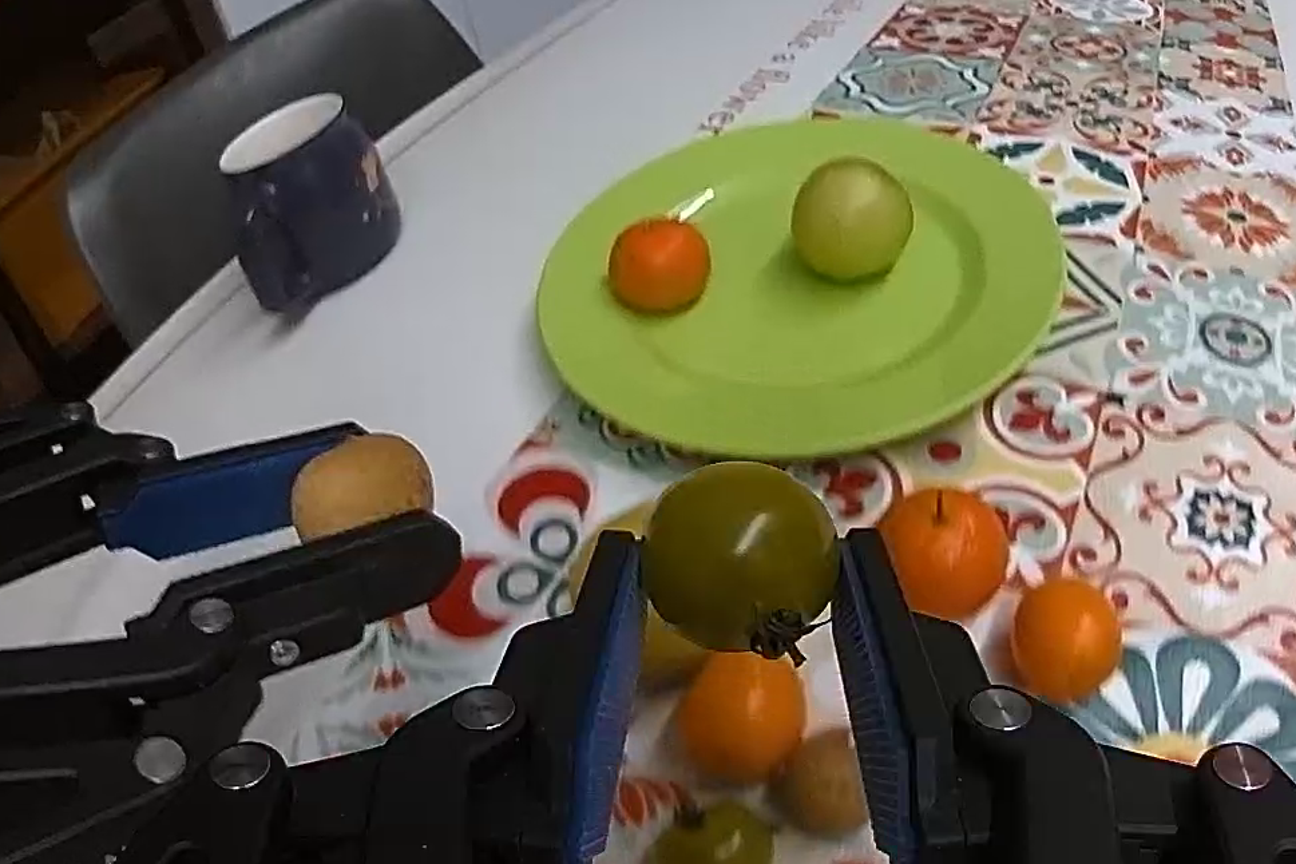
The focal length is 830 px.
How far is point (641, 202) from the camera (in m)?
0.39
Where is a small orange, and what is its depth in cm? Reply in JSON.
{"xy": [744, 706], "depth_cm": 19.2}
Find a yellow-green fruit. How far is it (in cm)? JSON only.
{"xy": [670, 670], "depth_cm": 21.2}
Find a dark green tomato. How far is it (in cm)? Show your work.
Pixel: (737, 567)
Edges: (643, 548), (837, 565)
Size in pixels = √((837 - 643)² + (565 - 548)²) = 195 px
Real size ≈ 2.7 cm
Depth = focal length · real size / size in pixels = 830 · 2.7 / 195 = 11.5 cm
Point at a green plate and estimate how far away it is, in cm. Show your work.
Pixel: (789, 361)
Edges: (540, 330), (1061, 247)
Size in pixels = √((1061 - 540)² + (330 - 247)²) = 528 px
Real size ≈ 21.4 cm
Depth = focal length · real size / size in pixels = 830 · 21.4 / 528 = 33.6 cm
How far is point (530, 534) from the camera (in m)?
0.28
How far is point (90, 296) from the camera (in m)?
0.88
